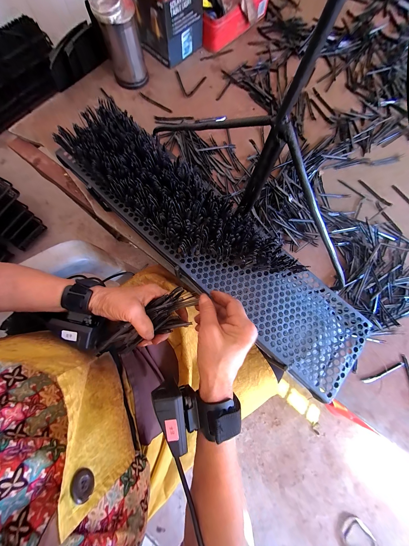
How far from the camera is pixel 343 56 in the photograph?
0.497 metres

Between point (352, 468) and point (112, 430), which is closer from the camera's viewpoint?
point (112, 430)

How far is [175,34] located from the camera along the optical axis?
43.0 centimetres

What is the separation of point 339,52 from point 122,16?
0.565 meters

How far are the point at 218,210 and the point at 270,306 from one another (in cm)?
17.1

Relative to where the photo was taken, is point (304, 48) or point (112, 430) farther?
point (304, 48)

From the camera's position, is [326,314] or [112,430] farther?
[326,314]

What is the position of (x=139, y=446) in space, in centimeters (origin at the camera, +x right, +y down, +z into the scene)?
(-9.7, 26.0, 27.0)

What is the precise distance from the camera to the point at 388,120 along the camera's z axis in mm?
471

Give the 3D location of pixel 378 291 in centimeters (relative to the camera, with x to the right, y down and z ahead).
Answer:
(36.0, 3.7, 37.0)

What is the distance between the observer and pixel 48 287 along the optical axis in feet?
0.779

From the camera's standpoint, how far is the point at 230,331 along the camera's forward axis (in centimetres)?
19.7

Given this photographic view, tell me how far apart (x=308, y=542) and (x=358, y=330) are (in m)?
1.117

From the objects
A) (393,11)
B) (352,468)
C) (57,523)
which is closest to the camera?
(57,523)

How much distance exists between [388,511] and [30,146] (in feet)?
5.873

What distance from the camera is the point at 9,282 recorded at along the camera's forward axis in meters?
0.229

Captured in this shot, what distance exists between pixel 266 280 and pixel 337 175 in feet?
1.213

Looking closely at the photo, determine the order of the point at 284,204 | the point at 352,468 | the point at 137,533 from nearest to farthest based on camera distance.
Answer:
the point at 137,533 → the point at 284,204 → the point at 352,468

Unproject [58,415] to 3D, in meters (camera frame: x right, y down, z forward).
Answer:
(-0.170, 0.166, 0.208)

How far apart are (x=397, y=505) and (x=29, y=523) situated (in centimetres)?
139.0

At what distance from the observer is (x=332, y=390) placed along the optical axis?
26.4 centimetres

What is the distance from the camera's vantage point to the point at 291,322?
0.284m

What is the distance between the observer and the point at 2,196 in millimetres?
672
